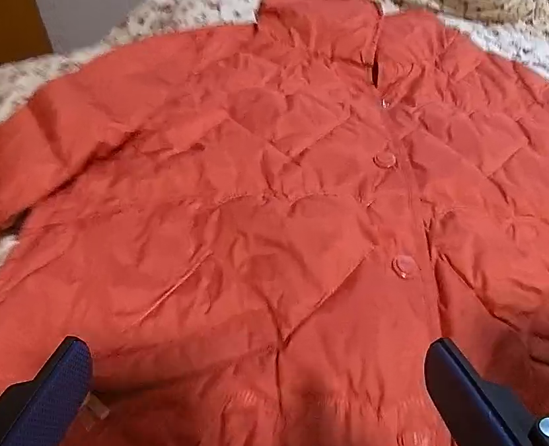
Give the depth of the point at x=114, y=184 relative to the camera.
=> 28.2 centimetres
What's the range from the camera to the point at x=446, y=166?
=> 28.6 centimetres
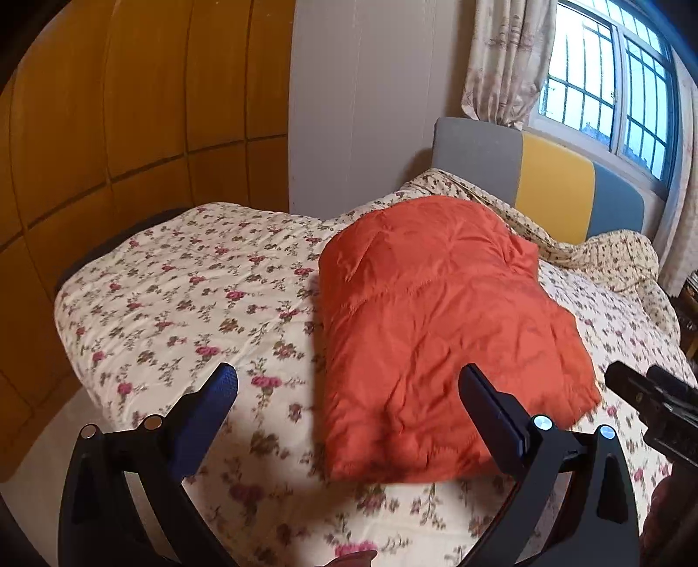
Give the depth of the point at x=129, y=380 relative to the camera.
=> 23.0 centimetres
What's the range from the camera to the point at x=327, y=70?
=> 117.5 centimetres
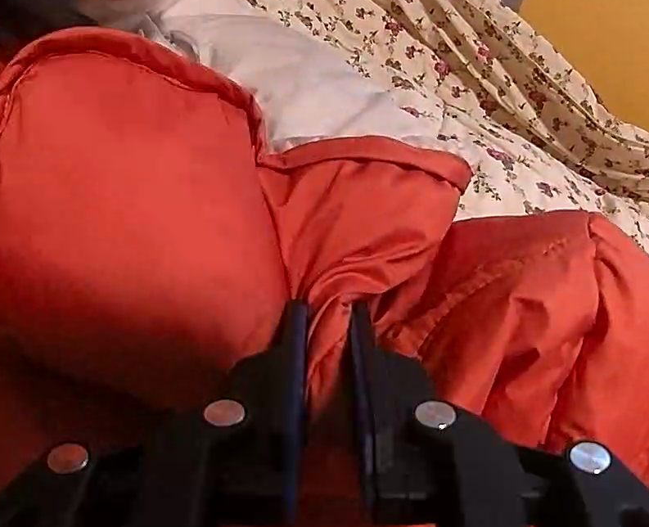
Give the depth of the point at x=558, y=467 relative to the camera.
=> 6.7 centimetres
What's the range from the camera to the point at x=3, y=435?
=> 9.5 centimetres
